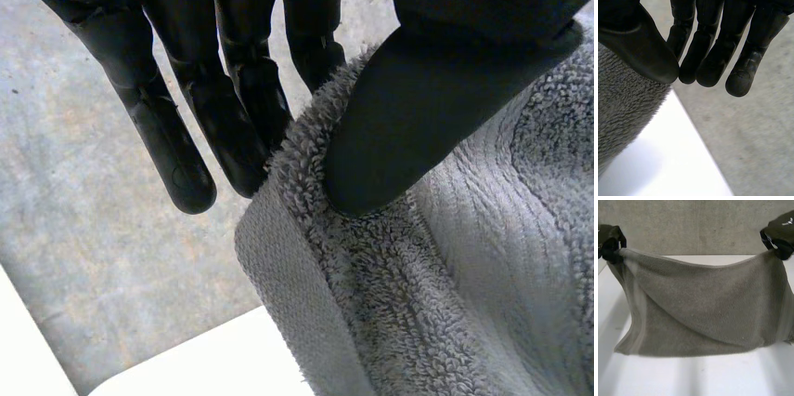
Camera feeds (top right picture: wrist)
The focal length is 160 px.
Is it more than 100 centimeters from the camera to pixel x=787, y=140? Nope
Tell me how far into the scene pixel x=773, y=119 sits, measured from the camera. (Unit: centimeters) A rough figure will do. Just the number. 57
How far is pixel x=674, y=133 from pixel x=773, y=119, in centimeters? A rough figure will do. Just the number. 35
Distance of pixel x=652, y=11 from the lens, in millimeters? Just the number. 810
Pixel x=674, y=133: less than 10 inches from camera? Nope
